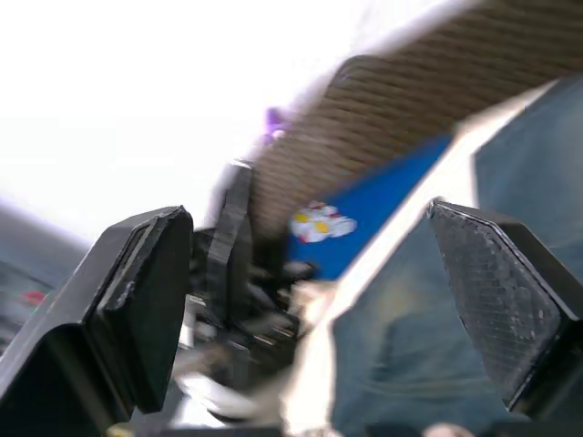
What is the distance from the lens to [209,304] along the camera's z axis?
175 millimetres

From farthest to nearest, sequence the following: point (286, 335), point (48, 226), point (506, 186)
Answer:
1. point (48, 226)
2. point (506, 186)
3. point (286, 335)

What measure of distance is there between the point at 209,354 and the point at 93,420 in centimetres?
11.5

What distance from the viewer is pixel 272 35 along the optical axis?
63.2 centimetres

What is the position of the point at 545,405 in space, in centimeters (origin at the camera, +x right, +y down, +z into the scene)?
(4.6, 3.4, 6.3)

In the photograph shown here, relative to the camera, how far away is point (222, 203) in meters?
0.15

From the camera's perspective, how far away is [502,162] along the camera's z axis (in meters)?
0.39

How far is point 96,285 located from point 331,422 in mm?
492

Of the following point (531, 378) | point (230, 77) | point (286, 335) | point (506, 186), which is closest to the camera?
point (531, 378)

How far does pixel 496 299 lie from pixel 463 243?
1.7cm

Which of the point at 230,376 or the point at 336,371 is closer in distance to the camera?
the point at 230,376

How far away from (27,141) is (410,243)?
87.3cm

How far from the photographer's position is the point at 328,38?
2.041 ft

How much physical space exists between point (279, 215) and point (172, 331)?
8.4 centimetres

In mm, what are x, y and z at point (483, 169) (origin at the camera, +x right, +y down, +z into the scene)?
(226, -53, 418)

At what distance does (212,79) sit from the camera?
686mm

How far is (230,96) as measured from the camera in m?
0.70

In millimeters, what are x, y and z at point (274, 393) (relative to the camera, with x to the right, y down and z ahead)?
(-10, 102, 202)

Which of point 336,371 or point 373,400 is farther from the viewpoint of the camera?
point 336,371

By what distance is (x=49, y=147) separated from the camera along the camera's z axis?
2.701ft

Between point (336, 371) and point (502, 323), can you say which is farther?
point (336, 371)

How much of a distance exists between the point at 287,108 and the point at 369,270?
0.34 meters

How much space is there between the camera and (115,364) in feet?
0.20
